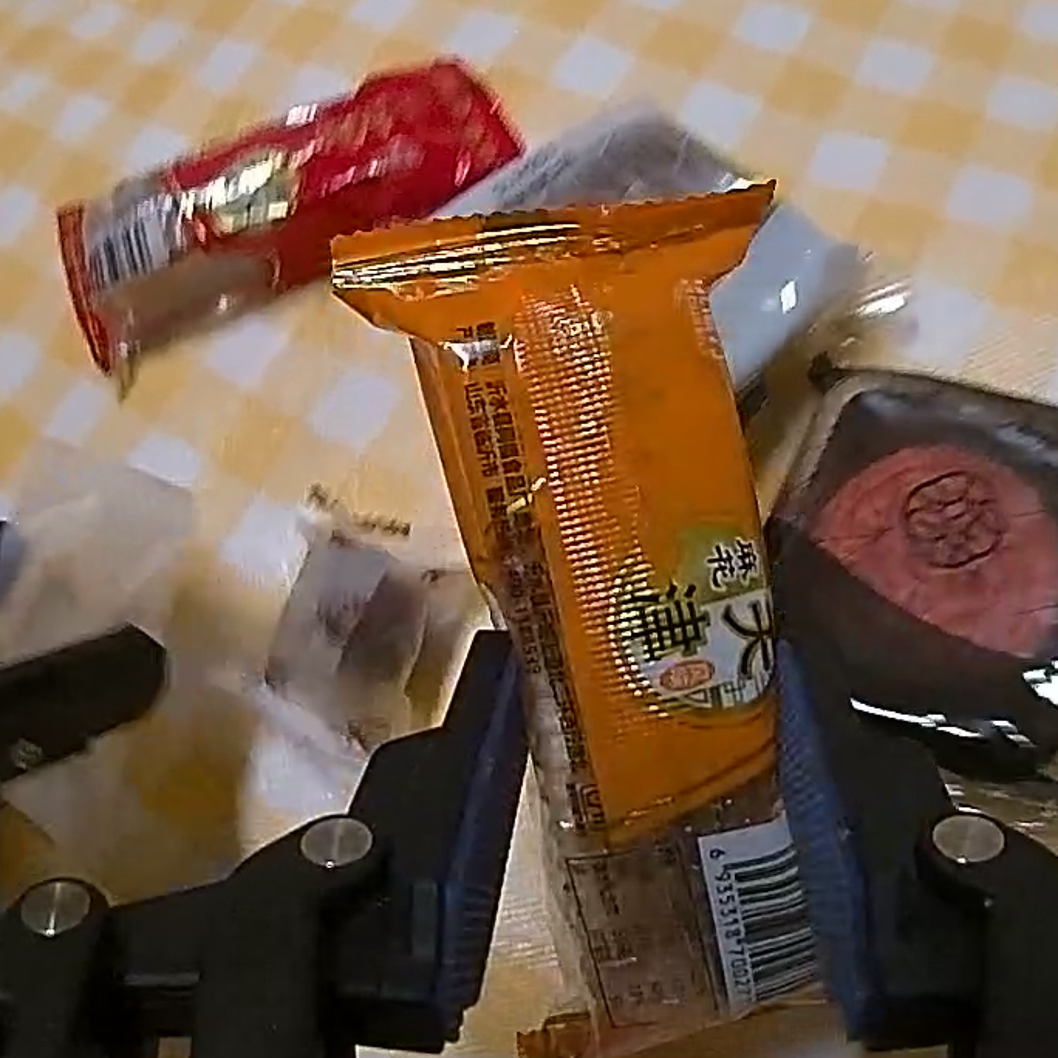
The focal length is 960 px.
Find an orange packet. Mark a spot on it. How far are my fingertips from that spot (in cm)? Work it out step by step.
Where the fingertips would meet: at (649, 682), depth ≈ 12.9 cm
Orange packet: at (580, 407), depth ≈ 10.9 cm
Forward = object depth − fingertip depth = 10.9 − 12.9 = -2.0 cm
Right of the fingertips ≈ -0.8 cm
Down from the fingertips ≈ -3.8 cm
Total distance = √(forward² + right² + down²) = √((-2.0)² + (-0.8)² + (-3.8)²) = 4.4 cm
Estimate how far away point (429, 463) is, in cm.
20.6
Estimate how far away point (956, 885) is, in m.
0.069
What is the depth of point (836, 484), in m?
0.169
